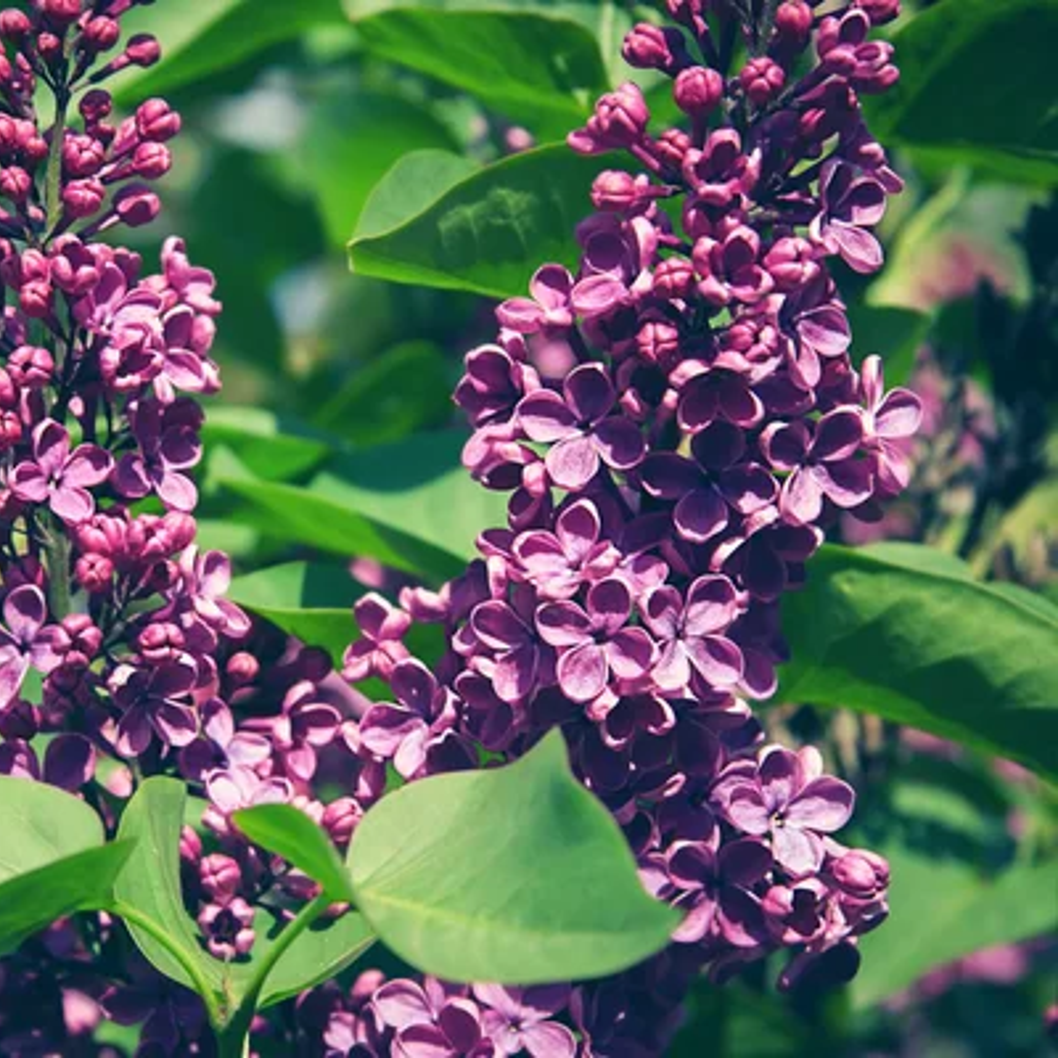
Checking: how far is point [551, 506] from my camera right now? 36.7 cm
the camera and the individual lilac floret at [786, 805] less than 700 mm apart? yes
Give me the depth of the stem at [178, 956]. 35.5 cm
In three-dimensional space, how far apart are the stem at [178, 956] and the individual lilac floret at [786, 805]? 8.4 cm
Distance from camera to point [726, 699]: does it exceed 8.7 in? yes
